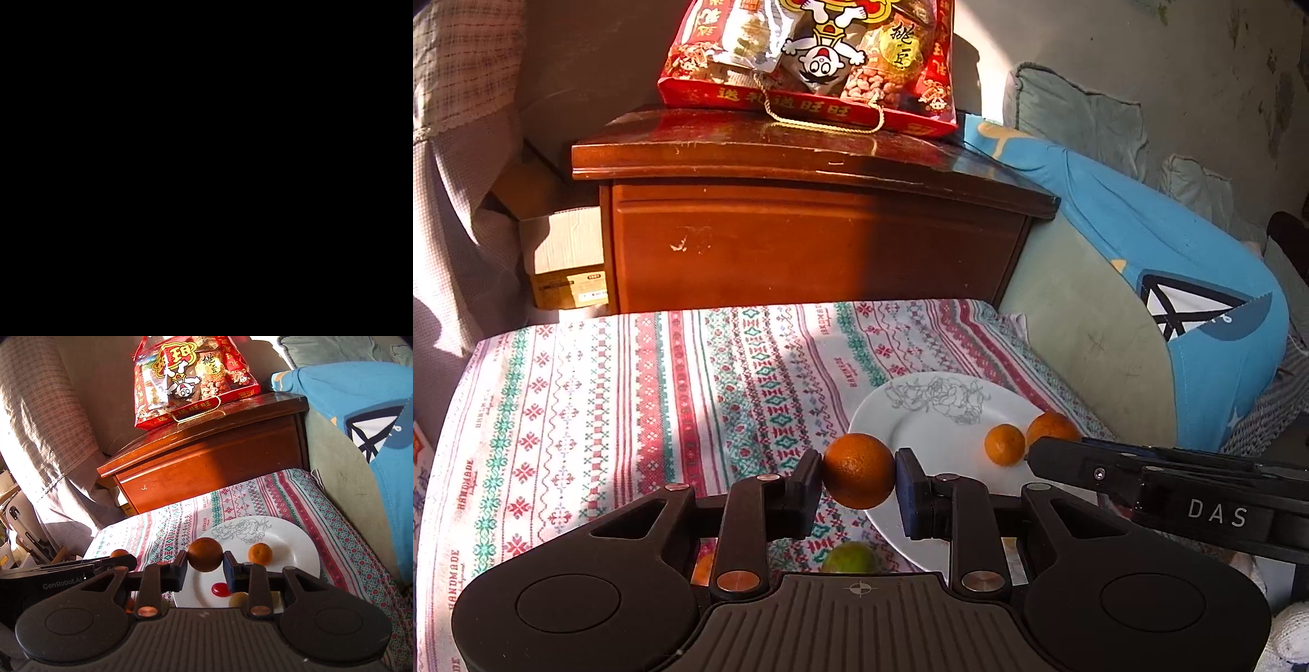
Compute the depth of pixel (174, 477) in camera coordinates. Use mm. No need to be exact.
Close to 424mm.
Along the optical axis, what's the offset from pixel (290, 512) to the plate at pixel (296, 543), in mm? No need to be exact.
I'd say -63mm.
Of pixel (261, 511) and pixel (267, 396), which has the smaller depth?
I'd say pixel (261, 511).
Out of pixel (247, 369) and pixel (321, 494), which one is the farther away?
Probably pixel (247, 369).
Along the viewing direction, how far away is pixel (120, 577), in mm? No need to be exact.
Pixel (120, 577) sits about 78mm away.
